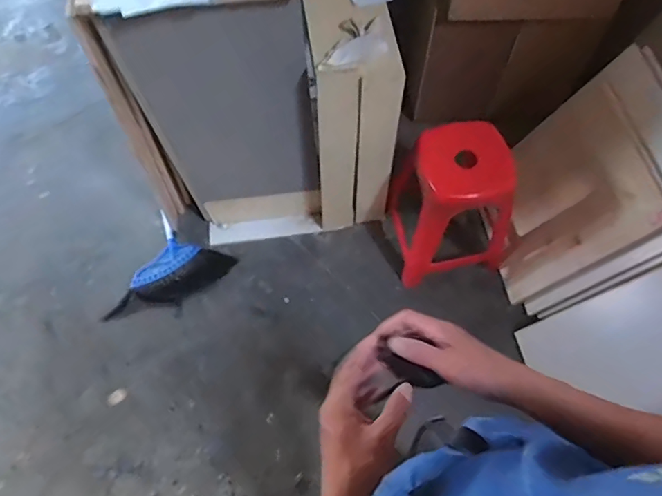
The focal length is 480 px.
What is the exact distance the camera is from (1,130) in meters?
1.840

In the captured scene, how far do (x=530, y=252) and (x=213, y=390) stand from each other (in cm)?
104.9

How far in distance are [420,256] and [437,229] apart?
11.3 centimetres

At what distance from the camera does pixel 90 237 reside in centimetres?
171.1

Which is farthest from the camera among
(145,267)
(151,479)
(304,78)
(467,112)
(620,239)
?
(467,112)

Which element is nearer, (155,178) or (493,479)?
(493,479)

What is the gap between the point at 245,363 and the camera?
4.803 ft

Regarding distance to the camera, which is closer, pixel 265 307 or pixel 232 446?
pixel 232 446

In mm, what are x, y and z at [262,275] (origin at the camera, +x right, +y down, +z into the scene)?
(-232, 93, 1653)

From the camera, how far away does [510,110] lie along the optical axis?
171.6 centimetres

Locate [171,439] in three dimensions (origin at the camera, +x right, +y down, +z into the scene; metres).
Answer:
(-0.451, 0.545, 1.390)

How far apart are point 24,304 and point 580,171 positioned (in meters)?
1.666

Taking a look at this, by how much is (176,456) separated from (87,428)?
28.7 cm

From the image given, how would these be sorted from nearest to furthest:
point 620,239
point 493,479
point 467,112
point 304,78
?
1. point 493,479
2. point 304,78
3. point 620,239
4. point 467,112

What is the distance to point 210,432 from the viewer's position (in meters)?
1.389

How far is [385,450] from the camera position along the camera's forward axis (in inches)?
16.90

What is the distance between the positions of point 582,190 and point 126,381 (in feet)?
4.638

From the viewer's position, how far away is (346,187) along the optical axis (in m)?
1.460

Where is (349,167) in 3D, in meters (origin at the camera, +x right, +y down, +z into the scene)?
(0.055, -0.232, 1.375)

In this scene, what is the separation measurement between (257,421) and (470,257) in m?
0.829

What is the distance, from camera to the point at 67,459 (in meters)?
1.397

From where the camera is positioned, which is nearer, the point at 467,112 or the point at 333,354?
the point at 333,354

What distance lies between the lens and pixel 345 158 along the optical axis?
134.1 cm
